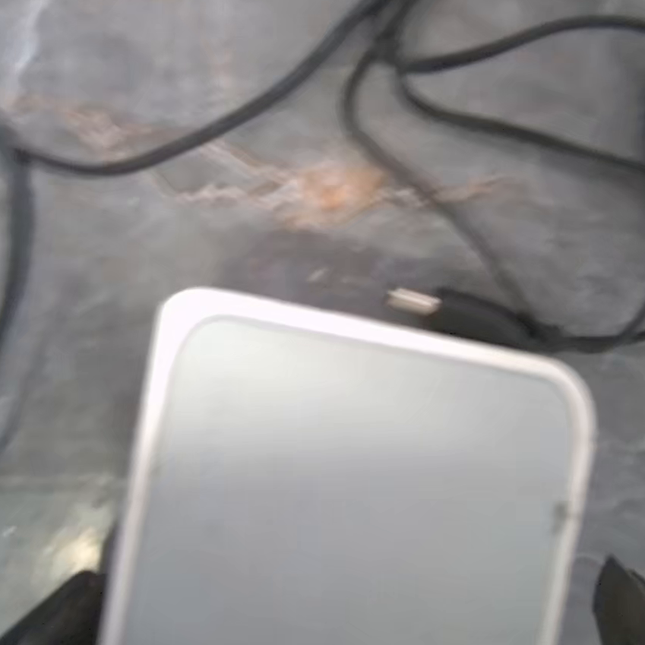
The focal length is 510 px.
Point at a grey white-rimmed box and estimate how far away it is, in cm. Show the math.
Pixel: (351, 523)
Edges: (117, 529), (565, 611)
Size in pixels = √((565 − 117)² + (611 − 529)²) = 455 px
True size ≈ 7.4 cm
Distance from the camera = focal length × true size ÷ size in pixels = 510 × 7.4 ÷ 455 = 8.3 cm
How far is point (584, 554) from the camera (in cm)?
10.6
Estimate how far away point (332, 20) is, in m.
0.099
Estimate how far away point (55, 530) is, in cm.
9.7
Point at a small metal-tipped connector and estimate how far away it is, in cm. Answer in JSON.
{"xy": [413, 301], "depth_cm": 10.2}
